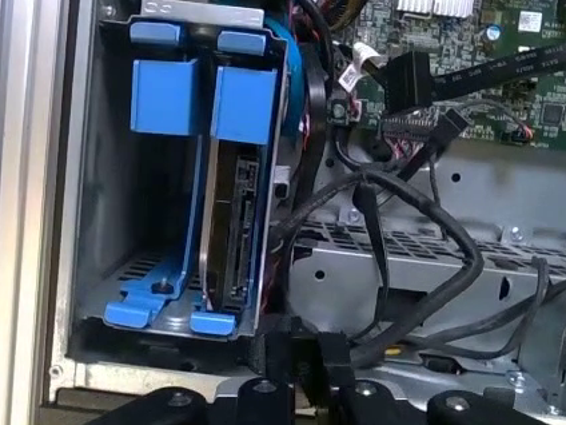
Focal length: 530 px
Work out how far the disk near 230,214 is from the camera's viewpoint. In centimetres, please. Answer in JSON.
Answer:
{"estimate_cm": 19.9}
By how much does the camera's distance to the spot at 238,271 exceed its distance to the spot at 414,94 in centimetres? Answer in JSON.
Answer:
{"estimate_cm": 7.4}
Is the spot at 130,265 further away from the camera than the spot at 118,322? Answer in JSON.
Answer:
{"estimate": true}
